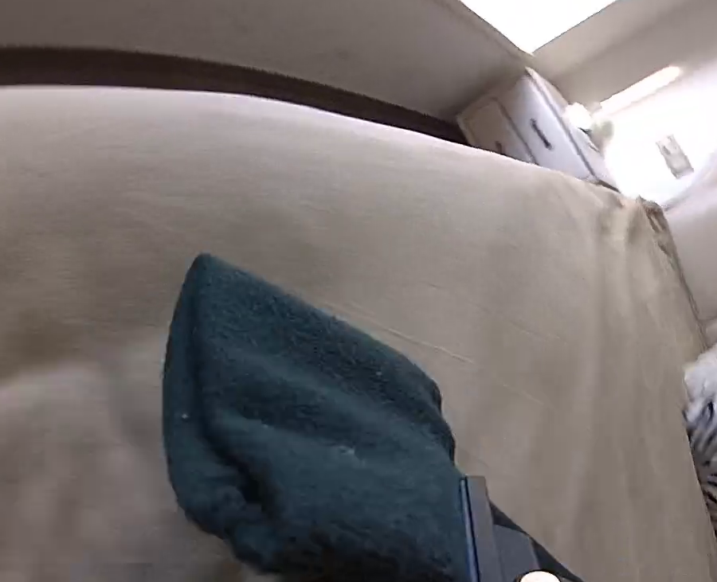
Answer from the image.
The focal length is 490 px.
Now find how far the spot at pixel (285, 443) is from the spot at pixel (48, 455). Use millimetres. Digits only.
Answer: 88
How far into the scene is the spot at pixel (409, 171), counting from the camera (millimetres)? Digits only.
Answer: 335
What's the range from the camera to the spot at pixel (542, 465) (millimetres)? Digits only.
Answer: 280
